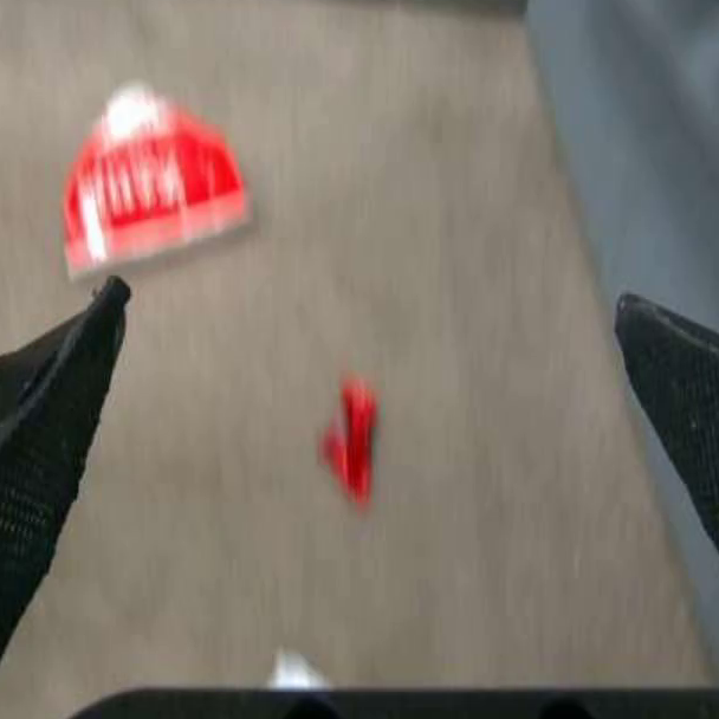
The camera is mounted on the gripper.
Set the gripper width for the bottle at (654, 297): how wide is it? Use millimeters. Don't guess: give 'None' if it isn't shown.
None
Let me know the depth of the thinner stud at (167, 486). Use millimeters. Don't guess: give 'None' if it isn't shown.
None
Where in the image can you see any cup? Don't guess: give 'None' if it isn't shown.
None
Find a small red scrap and give the pixel. Don't guess: give 'None' if it isn't shown.
(352, 439)
